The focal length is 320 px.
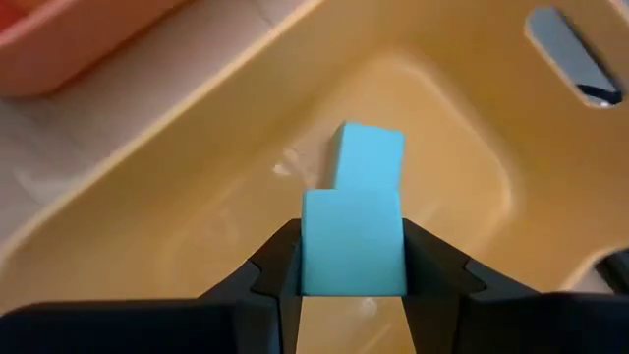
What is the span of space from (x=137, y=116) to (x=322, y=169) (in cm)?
9.5

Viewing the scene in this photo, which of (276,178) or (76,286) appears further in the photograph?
(276,178)

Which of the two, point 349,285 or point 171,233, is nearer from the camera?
point 349,285

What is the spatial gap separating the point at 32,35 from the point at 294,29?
0.305ft

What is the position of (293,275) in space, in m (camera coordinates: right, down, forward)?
(-0.006, 0.025, 0.082)

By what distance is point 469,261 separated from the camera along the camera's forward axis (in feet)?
0.25

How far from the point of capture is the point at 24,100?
0.15 m

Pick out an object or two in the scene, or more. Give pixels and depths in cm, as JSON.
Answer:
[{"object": "light blue cube", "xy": [351, 241], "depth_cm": 8.9}, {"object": "yellow bin", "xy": [472, 147], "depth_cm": 17.3}]

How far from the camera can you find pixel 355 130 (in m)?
0.14

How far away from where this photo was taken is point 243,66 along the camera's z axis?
8.4cm

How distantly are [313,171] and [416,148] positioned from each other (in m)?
0.06

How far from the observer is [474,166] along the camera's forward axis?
0.566 feet

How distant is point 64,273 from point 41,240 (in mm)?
19

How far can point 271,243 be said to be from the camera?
0.285ft

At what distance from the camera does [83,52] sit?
133 mm

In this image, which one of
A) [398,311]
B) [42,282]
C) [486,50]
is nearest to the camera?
[42,282]

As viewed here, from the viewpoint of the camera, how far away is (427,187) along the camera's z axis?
16.9 centimetres

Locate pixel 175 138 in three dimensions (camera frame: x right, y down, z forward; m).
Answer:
(-0.039, -0.011, 0.088)
